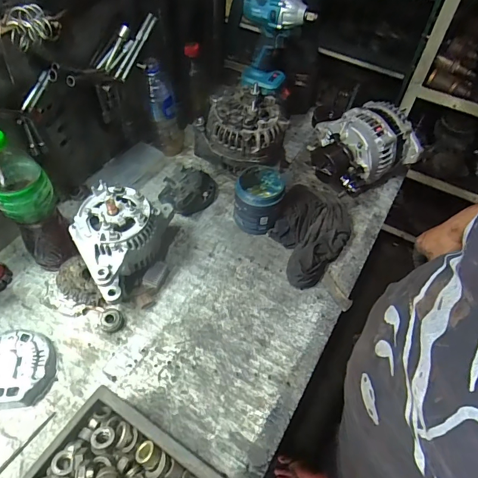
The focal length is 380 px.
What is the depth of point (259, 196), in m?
0.69
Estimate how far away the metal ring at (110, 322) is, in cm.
62.1
